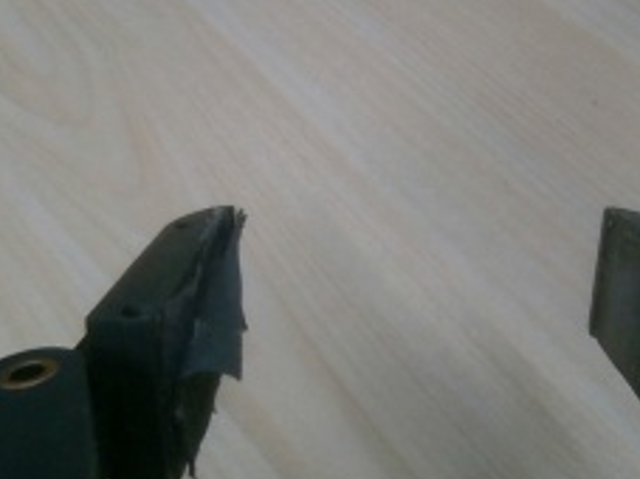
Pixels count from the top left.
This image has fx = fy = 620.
The z-distance from the camera to the surface at (351, 122) is 16.2 cm.
The depth of the surface at (463, 336) is 13.3 cm.
The segment joining the surface at (351, 122) and the surface at (246, 387) has a length of 7.3 cm.
